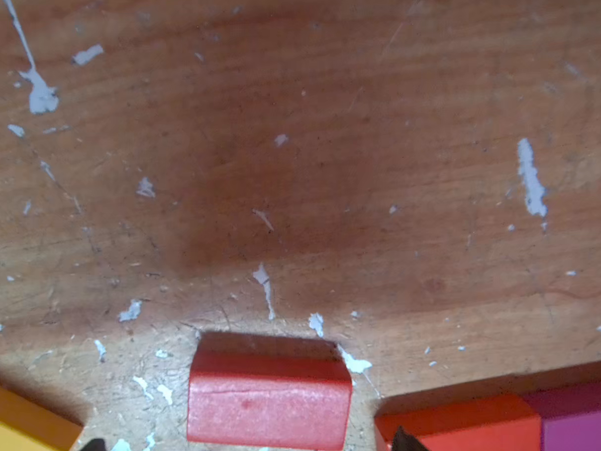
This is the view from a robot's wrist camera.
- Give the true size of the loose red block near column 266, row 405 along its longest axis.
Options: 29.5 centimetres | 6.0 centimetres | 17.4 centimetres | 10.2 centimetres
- 6.0 centimetres
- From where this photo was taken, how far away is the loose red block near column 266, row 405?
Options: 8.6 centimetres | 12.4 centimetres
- 12.4 centimetres
